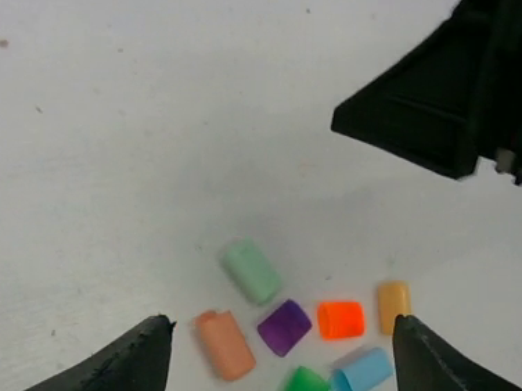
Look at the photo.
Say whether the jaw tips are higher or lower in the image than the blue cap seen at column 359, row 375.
The jaw tips are higher in the image.
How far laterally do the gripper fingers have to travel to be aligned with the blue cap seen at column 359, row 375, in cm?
Around 3.6 cm to the right.
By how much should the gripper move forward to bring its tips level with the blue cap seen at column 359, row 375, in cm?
About 9.7 cm.
